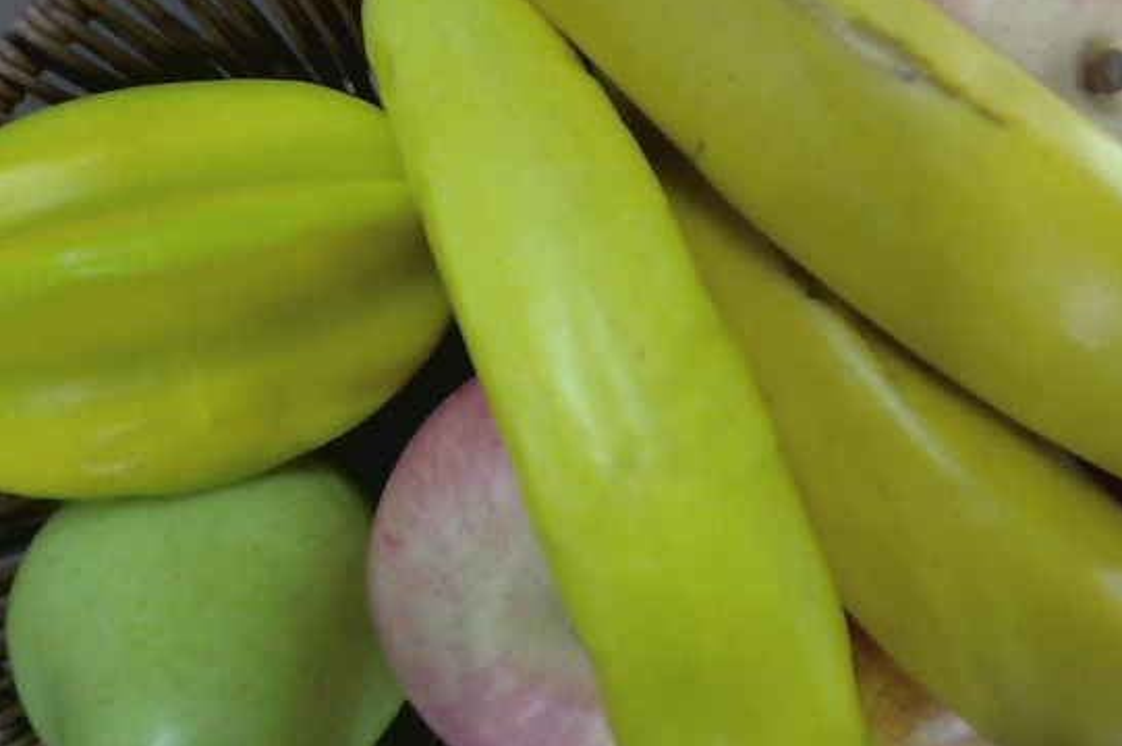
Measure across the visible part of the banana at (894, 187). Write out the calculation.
Actual size ≈ 4.0 cm
Opposite edges: (826, 283), (994, 49)
Size in the image = √((994 - 826)² + (283 - 49)²) = 288 px
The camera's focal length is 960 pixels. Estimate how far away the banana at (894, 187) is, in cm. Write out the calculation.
Distance = focal length × actual size / size in the image = 960 × 4.0 / 288 = 13.3 cm
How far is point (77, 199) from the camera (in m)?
0.159
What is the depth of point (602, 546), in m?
0.121
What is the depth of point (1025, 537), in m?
0.135
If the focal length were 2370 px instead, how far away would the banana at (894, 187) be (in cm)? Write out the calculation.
Distance = focal length × actual size / size in the image = 2370 × 4.0 / 288 = 32.9 cm
